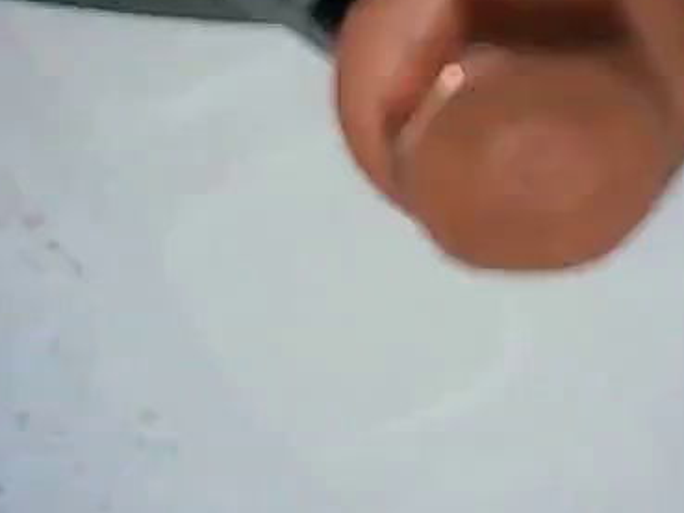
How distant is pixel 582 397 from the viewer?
0.924 feet

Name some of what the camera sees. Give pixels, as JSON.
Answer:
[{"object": "copper bolt", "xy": [529, 89]}]

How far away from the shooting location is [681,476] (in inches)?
11.03

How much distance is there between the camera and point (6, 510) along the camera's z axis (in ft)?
0.74

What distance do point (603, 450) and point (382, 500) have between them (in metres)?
0.07

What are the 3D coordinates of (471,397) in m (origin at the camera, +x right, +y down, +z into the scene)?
(0.041, 0.045, 0.273)

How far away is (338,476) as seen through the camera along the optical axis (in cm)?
25.5

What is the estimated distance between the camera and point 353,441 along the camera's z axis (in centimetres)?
26.0

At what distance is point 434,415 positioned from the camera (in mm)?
268

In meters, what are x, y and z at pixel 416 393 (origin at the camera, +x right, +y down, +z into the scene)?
(0.023, 0.043, 0.270)

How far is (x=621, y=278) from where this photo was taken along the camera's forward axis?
29.9cm

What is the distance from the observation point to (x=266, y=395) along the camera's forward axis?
25.8 centimetres
